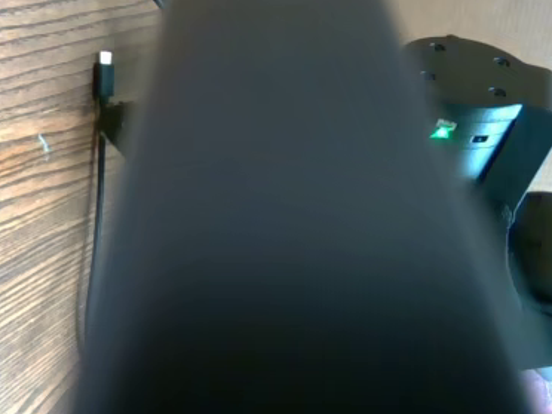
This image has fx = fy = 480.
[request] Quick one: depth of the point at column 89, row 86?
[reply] 29.1 cm
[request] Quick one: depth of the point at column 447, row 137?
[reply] 21.3 cm
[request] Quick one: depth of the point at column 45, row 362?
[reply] 28.3 cm
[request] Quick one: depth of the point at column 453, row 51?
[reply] 22.8 cm
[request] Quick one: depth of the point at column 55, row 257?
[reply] 28.0 cm
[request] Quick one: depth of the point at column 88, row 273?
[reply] 31.1 cm
